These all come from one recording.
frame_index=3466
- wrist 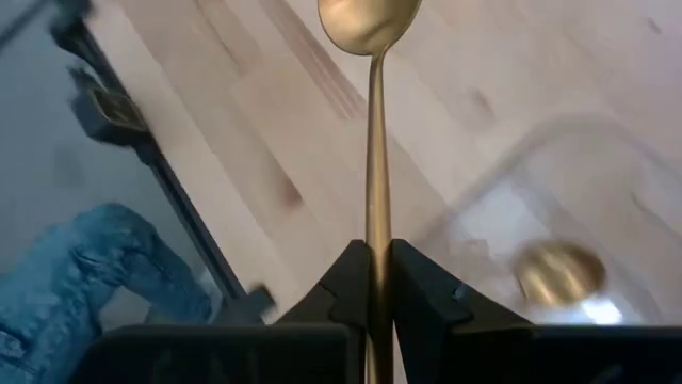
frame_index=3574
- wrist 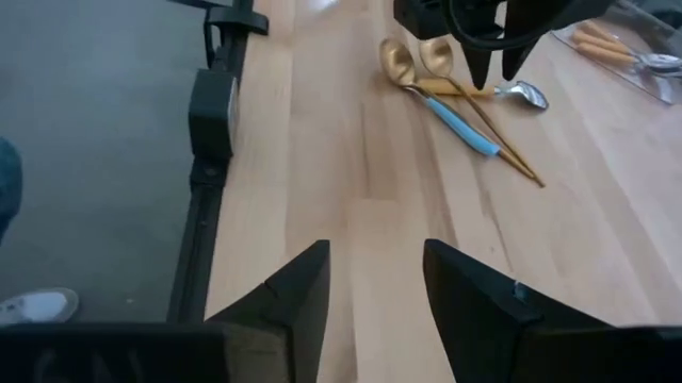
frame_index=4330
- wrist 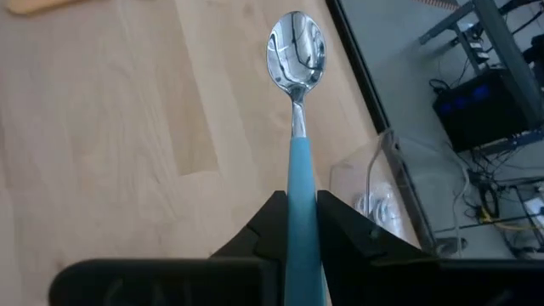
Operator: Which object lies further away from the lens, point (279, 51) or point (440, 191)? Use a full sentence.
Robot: In terms of distance to the camera, between point (279, 51) and point (440, 191) the larger belongs to point (440, 191).
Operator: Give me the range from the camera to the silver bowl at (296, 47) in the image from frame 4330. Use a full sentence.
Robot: The silver bowl at (296, 47) in the image from frame 4330 sits 0.127 meters from the camera.
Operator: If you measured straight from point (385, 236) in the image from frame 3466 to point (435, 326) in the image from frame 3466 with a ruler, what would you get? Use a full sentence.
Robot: The Euclidean distance from point (385, 236) in the image from frame 3466 to point (435, 326) in the image from frame 3466 measures 0.040 meters.
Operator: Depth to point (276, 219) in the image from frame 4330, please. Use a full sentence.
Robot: Seen from the camera, point (276, 219) in the image from frame 4330 lies at a depth of 0.078 meters.
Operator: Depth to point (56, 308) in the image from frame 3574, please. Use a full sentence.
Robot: In camera coordinates, point (56, 308) in the image from frame 3574 has a depth of 0.843 meters.
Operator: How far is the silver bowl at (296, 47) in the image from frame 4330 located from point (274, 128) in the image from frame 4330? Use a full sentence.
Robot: The silver bowl at (296, 47) in the image from frame 4330 and point (274, 128) in the image from frame 4330 sit about 0.261 meters from each other.
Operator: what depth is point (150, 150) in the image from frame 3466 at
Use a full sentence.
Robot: The distance between the lens and point (150, 150) in the image from frame 3466 is 0.337 meters.
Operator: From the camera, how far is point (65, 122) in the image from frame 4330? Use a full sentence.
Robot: Point (65, 122) in the image from frame 4330 appears at a camera distance of 0.268 meters.
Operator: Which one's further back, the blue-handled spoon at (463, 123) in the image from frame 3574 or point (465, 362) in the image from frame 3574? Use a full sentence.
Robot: Between the blue-handled spoon at (463, 123) in the image from frame 3574 and point (465, 362) in the image from frame 3574, the object deeper in the scene is the blue-handled spoon at (463, 123) in the image from frame 3574.
